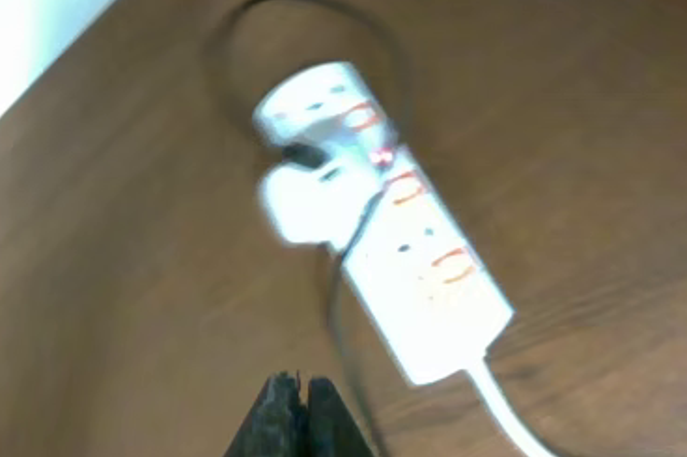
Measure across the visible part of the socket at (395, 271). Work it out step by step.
Actual size ≈ 21.0 cm
Opposite edges: (276, 89), (460, 370)
Size in the image = √((460 - 276)² + (370 - 89)²) = 336 px
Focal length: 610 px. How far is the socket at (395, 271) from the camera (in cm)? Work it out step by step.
Depth = focal length · actual size / size in the image = 610 · 21.0 / 336 = 38.1 cm
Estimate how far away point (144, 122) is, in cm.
49.3
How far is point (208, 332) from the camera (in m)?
0.435
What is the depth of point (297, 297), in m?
0.408
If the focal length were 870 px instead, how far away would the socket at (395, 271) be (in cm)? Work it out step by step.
Depth = focal length · actual size / size in the image = 870 · 21.0 / 336 = 54.4 cm
